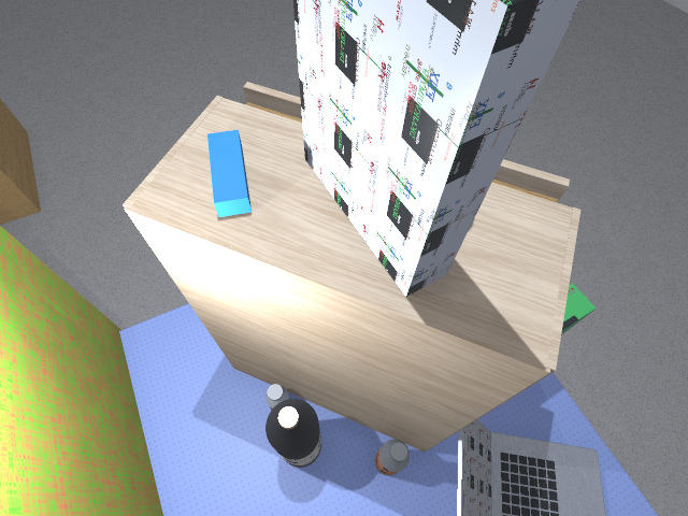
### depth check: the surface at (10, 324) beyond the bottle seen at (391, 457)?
no

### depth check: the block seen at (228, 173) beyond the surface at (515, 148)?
no

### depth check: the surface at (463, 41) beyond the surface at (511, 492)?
no

